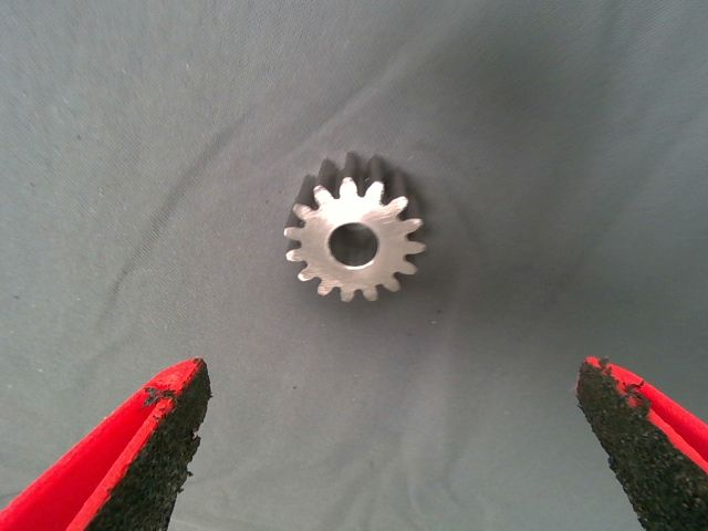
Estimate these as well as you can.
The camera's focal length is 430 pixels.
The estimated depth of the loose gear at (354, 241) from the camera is 5.3 in.
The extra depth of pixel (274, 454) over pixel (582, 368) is 4.9 in.
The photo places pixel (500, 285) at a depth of 6.3 in.
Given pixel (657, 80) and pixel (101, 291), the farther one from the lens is pixel (101, 291).
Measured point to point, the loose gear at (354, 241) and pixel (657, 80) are 4.0 in apart.
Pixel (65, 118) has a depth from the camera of 5.3 in.
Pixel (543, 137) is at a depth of 5.2 in.
